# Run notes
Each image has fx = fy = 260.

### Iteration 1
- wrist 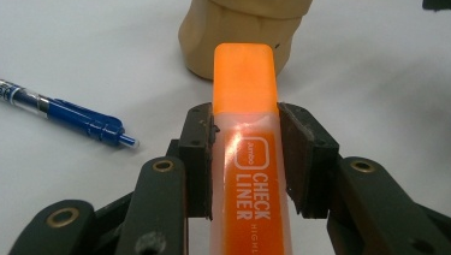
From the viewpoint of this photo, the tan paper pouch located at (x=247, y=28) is 157 mm away.

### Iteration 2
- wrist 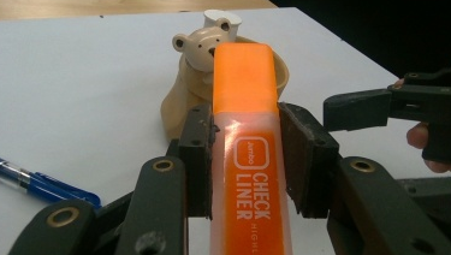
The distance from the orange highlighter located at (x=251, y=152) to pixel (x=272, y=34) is 377 mm.

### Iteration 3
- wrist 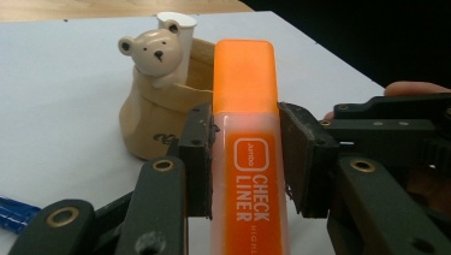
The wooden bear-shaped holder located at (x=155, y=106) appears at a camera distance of 164 mm.
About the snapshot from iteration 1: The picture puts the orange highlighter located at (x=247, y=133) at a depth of 84 mm.
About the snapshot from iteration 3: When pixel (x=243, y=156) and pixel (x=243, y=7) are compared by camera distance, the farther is pixel (x=243, y=7).
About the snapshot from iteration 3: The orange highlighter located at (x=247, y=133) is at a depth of 85 mm.
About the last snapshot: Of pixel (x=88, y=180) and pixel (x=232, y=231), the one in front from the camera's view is pixel (x=232, y=231).
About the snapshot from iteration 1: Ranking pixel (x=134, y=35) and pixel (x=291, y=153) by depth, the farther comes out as pixel (x=134, y=35).
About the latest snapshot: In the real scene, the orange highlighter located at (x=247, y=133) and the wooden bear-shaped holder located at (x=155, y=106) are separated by 95 mm, point to point.
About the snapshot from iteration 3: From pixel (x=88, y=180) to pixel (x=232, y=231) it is 142 mm.
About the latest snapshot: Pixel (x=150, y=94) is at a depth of 159 mm.
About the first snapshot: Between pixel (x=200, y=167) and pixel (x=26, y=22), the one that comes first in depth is pixel (x=200, y=167).
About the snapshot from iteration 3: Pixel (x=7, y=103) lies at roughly 200 mm from the camera.
